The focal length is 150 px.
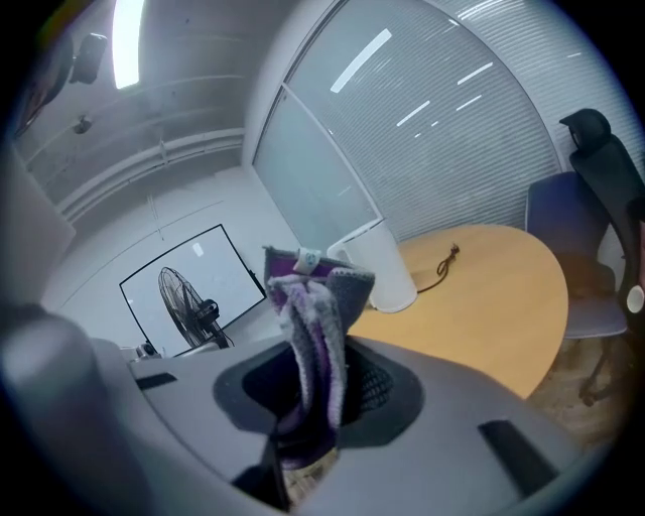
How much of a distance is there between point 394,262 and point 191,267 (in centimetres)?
162.4

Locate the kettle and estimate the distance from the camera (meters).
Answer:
[373, 265], 0.392 meters

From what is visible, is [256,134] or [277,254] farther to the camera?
[256,134]

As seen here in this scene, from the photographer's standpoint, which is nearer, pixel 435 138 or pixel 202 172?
pixel 435 138

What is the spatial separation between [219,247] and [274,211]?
2.743 feet

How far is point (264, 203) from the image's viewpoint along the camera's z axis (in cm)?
186.1

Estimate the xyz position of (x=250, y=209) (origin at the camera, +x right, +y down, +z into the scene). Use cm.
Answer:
(-93.5, -61.0, 178.9)

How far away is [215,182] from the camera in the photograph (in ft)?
5.466

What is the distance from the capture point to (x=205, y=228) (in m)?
1.530

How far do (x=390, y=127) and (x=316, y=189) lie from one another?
754mm

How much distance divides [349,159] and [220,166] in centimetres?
192.4

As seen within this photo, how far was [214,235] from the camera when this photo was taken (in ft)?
4.355

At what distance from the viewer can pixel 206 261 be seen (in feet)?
4.083

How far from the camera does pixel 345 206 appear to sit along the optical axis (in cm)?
114.9

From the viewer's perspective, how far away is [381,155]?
0.782 metres

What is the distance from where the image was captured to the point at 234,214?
1.706m

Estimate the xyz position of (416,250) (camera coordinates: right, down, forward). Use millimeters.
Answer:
(479, -33, 712)

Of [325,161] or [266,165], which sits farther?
[266,165]
